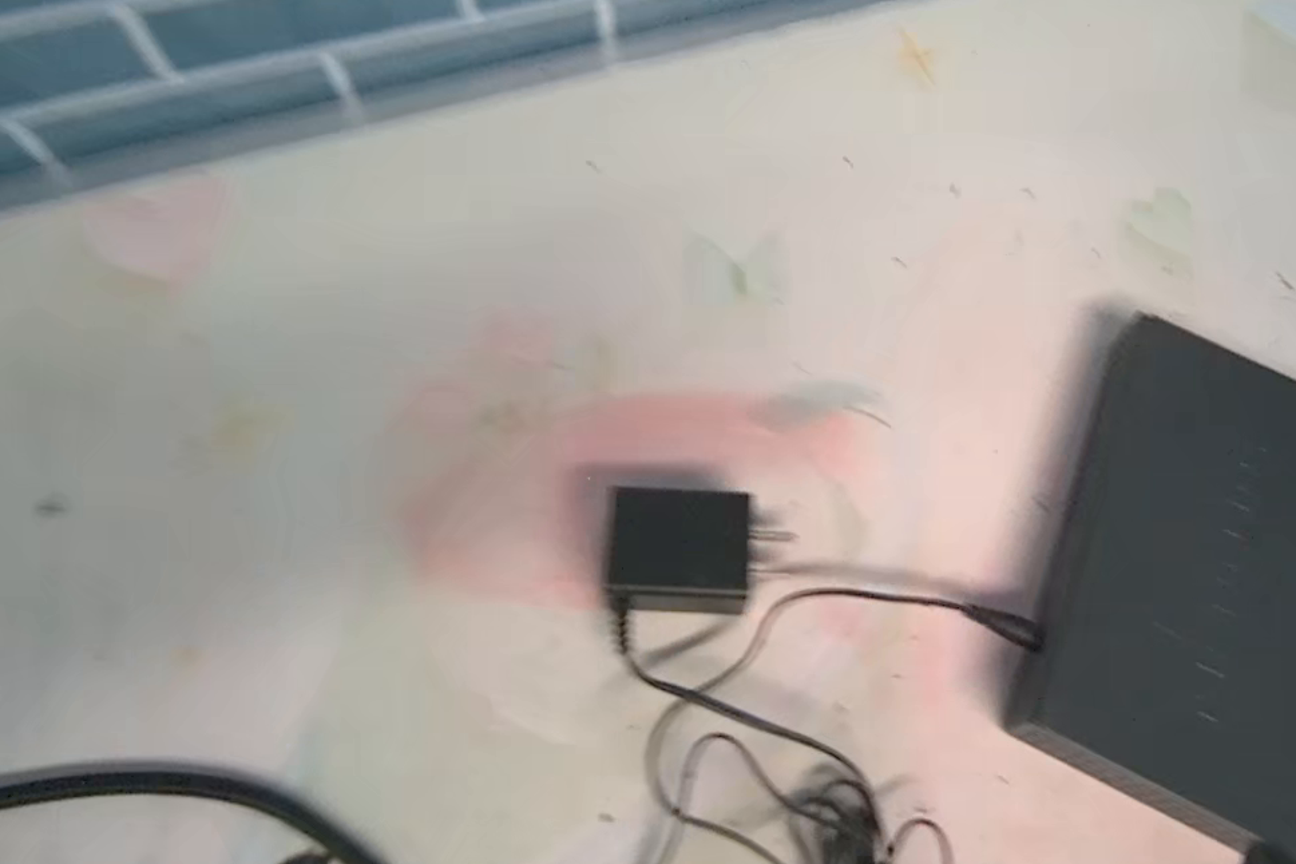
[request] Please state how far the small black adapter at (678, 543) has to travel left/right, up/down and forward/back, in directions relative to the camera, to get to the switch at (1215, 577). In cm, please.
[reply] Right: 18.4 cm, down: 1.3 cm, forward: 1.4 cm
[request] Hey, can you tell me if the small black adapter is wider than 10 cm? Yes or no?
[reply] No
